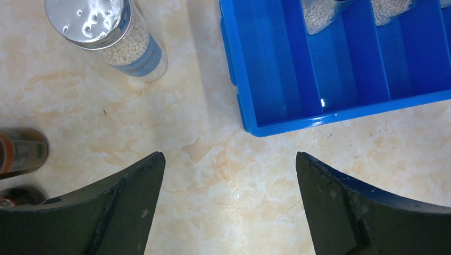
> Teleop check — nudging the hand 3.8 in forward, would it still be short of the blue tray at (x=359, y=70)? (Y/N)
Y
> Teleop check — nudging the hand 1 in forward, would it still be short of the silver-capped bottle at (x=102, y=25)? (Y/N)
Y
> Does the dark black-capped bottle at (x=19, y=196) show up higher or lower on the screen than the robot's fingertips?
Lower
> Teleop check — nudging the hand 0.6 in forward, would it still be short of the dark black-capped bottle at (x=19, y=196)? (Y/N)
Y
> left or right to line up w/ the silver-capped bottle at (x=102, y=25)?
Left
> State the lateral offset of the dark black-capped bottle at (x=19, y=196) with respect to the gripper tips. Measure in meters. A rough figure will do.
Left 0.26 m
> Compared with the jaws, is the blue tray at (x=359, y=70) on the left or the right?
Right
